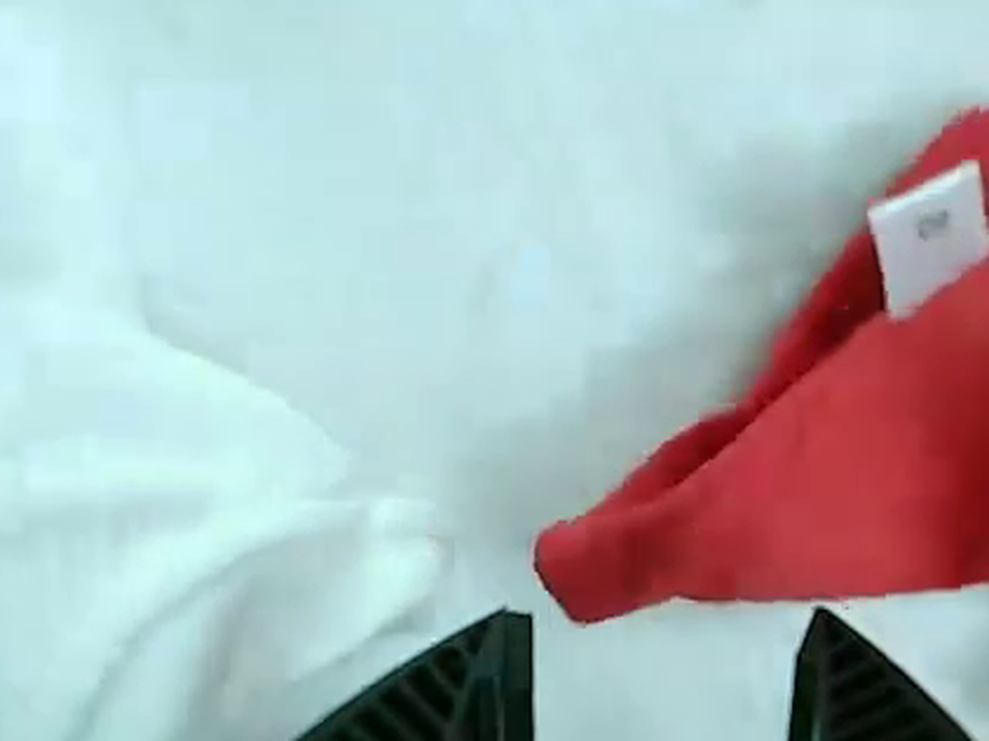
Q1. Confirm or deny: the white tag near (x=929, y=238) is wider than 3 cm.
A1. No

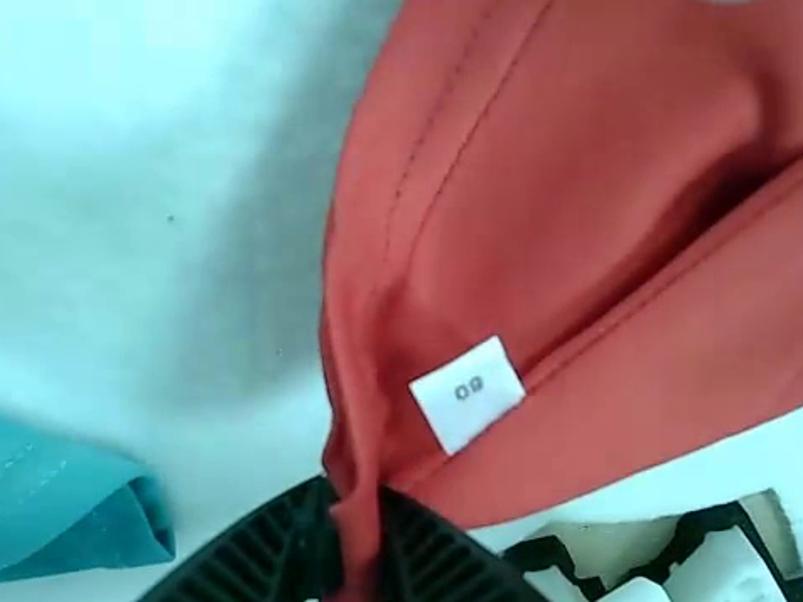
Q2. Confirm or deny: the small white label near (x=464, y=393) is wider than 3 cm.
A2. No

